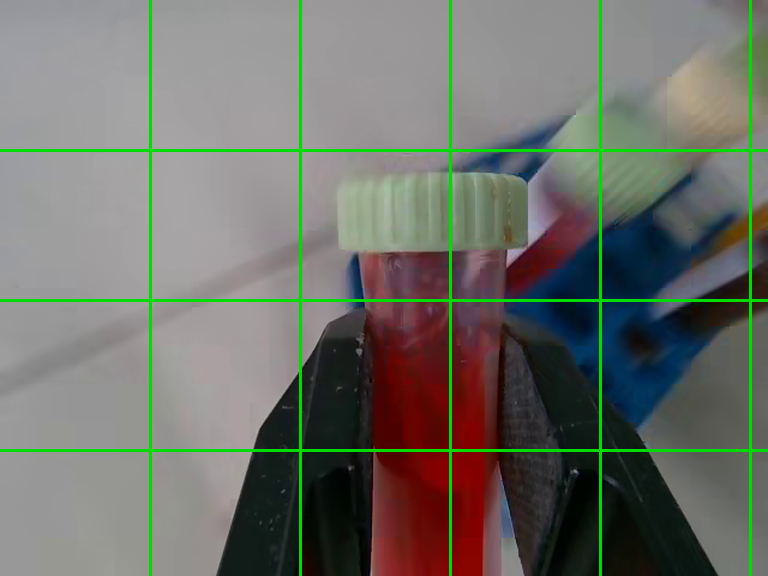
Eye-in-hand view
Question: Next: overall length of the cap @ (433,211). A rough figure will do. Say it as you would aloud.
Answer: Three centimetres.

